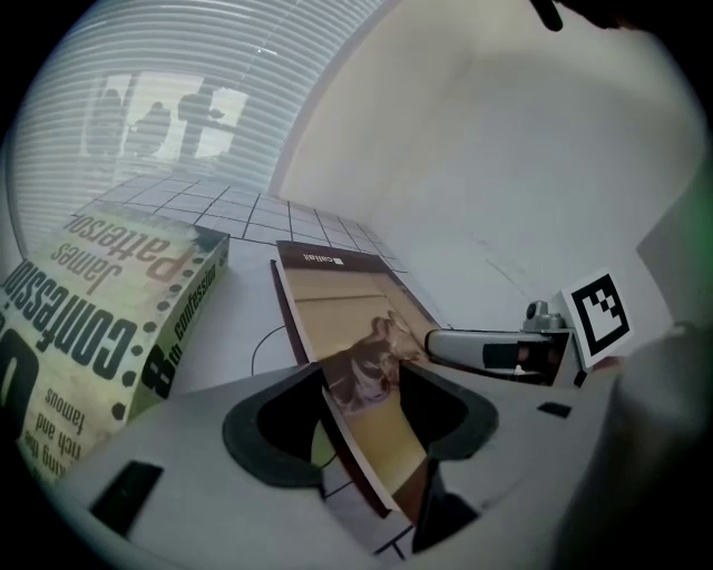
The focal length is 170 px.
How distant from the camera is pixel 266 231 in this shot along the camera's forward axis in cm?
22.2

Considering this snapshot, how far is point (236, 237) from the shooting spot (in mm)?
178

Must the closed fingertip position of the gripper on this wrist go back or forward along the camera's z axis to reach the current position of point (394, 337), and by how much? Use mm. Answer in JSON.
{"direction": "forward", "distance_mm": 26}

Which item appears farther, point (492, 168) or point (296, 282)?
point (492, 168)

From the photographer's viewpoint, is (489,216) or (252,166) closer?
(489,216)

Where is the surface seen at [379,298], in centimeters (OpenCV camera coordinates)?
(2.2, 1.6, 16.8)

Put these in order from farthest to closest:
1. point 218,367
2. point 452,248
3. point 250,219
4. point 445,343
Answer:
point 452,248 > point 250,219 > point 445,343 > point 218,367

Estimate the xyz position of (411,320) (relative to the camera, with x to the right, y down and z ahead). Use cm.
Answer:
(5.7, 3.9, 16.9)

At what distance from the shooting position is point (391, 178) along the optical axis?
1.401ft

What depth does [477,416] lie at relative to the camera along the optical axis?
0.035 m

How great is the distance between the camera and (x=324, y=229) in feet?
1.070

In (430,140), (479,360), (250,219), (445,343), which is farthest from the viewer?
(430,140)

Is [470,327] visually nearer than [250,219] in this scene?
No

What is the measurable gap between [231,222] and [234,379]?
0.687 feet

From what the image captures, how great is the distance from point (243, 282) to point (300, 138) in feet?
1.117

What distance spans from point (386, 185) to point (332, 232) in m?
0.239

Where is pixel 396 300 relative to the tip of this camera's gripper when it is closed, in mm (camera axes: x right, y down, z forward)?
(35, -34, 74)

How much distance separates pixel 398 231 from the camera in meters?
0.412

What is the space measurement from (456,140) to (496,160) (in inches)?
4.74

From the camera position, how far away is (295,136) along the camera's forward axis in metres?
0.276

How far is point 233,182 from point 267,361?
412 millimetres

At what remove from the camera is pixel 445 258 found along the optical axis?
1.014ft

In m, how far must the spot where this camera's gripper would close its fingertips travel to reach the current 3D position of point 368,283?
0.088

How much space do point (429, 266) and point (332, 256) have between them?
0.780 feet

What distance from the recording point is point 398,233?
1.350 ft

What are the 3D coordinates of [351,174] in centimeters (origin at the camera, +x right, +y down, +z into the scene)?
(-1.5, -27.5, 38.1)

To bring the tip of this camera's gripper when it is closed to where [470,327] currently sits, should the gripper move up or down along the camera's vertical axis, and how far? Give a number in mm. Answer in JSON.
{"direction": "down", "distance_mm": 25}
